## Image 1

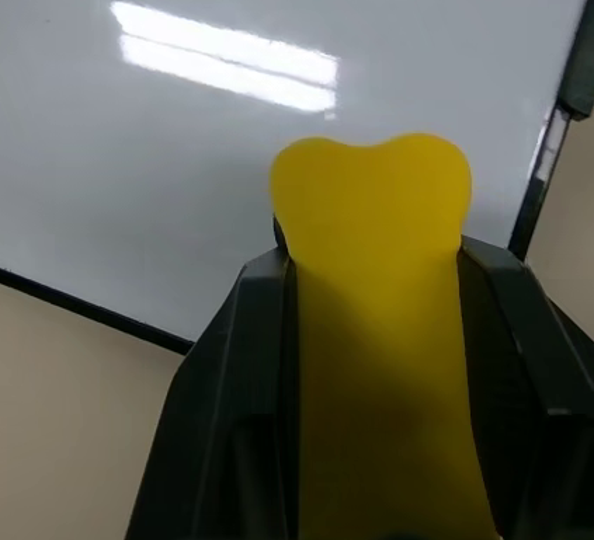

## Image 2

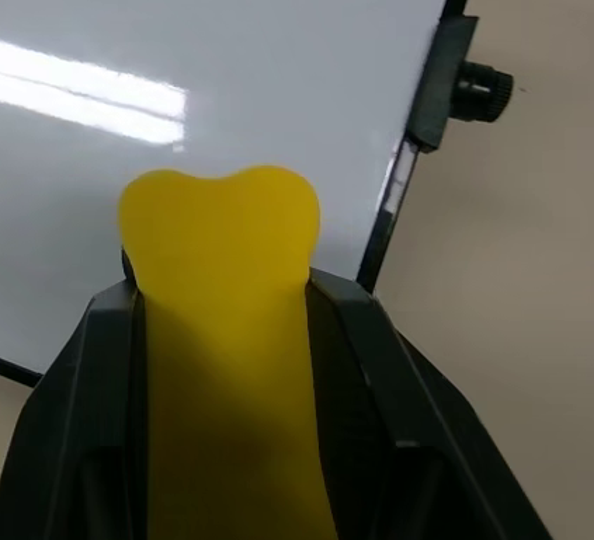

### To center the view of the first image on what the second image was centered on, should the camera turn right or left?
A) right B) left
A) right

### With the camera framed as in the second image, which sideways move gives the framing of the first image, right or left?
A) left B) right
A) left

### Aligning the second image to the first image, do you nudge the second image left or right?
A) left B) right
B) right

